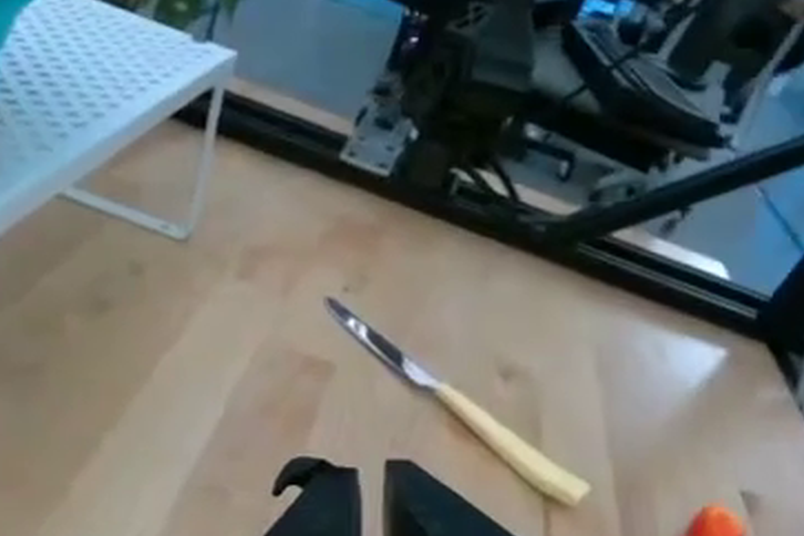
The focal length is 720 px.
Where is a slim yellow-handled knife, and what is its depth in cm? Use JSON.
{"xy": [557, 483], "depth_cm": 41.0}
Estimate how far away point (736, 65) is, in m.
0.31
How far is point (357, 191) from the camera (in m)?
0.68
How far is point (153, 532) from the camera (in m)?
0.32
